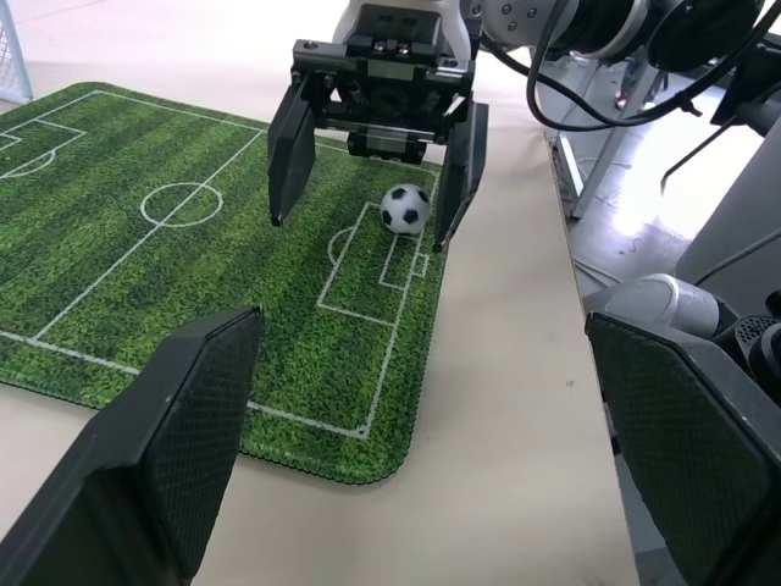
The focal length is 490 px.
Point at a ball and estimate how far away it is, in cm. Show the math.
Pixel: (405, 206)
Endpoints: (405, 183), (405, 235)
Span in the image = 235 - 183 = 52 px
True span ≈ 2.2 cm
Depth = focal length · true span / span in the image = 490 · 2.2 / 52 = 20.7 cm
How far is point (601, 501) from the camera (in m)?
0.141
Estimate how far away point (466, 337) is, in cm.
18.3
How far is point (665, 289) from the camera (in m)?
0.413
